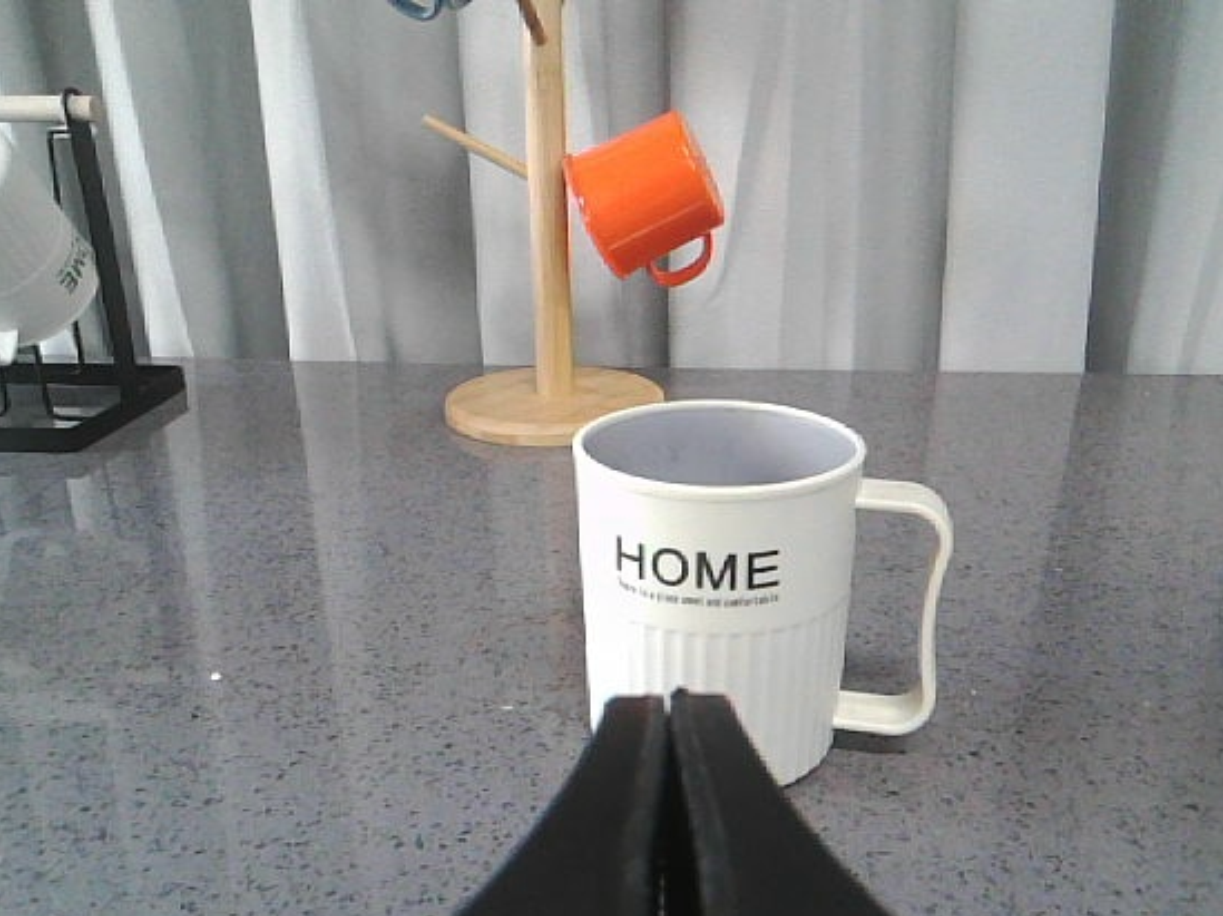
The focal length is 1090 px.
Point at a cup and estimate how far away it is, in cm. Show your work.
Pixel: (642, 188)
Edges: (590, 236), (714, 180)
Span in the image = √((714 − 590)² + (236 − 180)²) = 136 px
True span ≈ 7.4 cm
Depth = focal length × true span ÷ span in the image = 1090 × 7.4 ÷ 136 = 59.3 cm
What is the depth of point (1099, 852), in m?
0.296
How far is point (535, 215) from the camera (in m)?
0.623
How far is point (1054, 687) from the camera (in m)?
0.375
